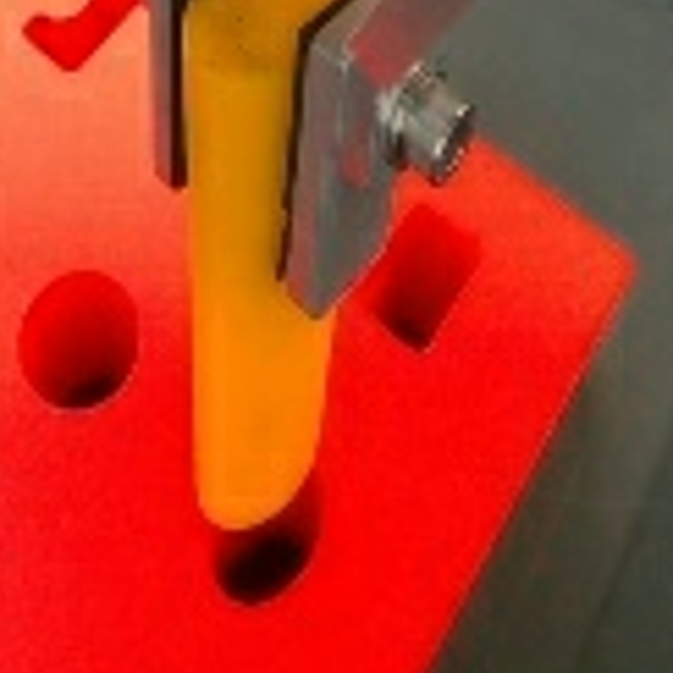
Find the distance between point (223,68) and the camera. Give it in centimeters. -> 11.9cm
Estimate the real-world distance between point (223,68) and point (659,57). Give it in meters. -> 0.305m
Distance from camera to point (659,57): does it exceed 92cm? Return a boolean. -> false
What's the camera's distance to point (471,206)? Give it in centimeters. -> 27.6cm
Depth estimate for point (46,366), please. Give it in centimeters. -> 25.8cm
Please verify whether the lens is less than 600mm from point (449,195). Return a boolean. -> true
